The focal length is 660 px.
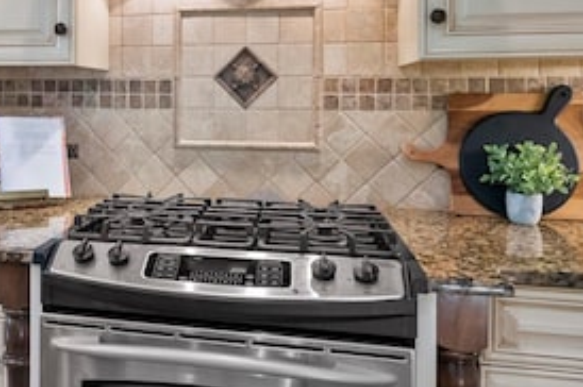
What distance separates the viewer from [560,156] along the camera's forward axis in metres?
2.13

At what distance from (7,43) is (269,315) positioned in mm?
1157

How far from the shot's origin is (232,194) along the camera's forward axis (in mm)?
2238

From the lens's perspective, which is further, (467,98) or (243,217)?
(467,98)

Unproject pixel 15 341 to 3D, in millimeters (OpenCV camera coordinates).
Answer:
(-656, 357, 1538)

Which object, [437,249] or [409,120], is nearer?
[437,249]

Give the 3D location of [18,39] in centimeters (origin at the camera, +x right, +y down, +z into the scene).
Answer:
(-82, -46, 186)

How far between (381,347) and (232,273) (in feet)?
1.06

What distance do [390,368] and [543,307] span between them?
1.16 ft

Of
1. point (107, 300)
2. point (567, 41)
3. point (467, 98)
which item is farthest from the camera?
point (467, 98)

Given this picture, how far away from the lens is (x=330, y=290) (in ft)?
4.67

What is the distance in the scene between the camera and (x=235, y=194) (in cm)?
224

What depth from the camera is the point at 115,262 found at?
4.75 ft

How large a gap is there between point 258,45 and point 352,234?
0.83m

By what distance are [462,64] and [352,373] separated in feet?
3.69

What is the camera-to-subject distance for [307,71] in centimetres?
220

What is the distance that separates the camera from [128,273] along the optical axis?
145 cm

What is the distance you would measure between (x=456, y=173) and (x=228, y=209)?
2.36 feet

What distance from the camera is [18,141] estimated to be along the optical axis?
2.01 metres

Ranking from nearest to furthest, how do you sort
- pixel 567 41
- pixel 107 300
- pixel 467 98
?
pixel 107 300 → pixel 567 41 → pixel 467 98

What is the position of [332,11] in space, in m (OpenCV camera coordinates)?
(0.13, -0.59, 2.17)

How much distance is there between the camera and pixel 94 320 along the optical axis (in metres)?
1.48

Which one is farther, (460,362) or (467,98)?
(467,98)
